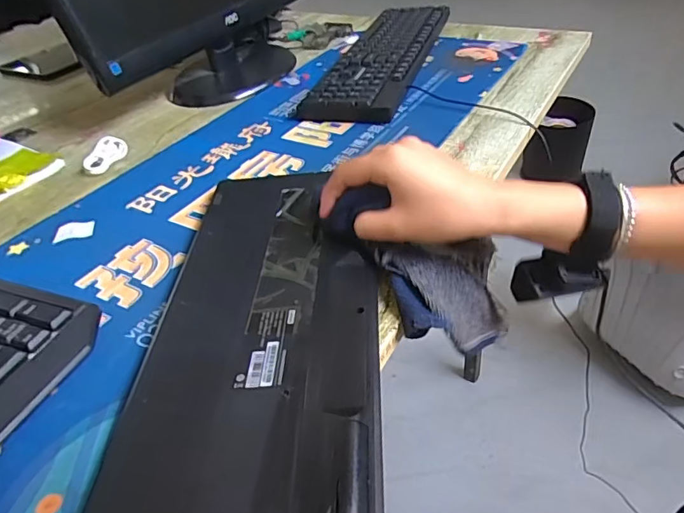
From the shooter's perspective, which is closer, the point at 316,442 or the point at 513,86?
the point at 316,442

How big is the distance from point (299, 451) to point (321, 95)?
45.5 cm

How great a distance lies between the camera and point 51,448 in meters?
0.310

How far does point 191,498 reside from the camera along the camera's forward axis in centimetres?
26.2

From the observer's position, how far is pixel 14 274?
0.447m

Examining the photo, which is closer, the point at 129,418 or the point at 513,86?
the point at 129,418

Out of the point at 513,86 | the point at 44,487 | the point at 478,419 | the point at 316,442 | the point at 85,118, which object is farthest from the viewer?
the point at 478,419

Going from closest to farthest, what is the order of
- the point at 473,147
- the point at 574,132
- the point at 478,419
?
the point at 473,147, the point at 478,419, the point at 574,132

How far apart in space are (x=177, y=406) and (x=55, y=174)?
1.298 ft

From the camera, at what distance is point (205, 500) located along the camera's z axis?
0.259 metres

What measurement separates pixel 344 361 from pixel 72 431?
16.9cm

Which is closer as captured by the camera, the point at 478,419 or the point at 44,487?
the point at 44,487

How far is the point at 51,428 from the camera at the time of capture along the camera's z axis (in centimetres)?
32.0

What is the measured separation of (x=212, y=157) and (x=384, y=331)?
0.330 meters

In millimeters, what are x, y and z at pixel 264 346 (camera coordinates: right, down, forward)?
(-49, 58, 323)

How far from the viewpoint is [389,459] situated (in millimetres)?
1007

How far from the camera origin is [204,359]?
0.326 m

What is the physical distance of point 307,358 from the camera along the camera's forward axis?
308 mm

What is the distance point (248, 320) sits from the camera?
34.6 centimetres

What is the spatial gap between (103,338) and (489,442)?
872 mm

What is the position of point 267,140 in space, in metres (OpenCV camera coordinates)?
(-0.083, -0.135, 0.580)

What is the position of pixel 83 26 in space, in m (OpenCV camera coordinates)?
(-0.266, -0.241, 0.544)

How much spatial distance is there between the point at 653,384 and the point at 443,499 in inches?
20.62
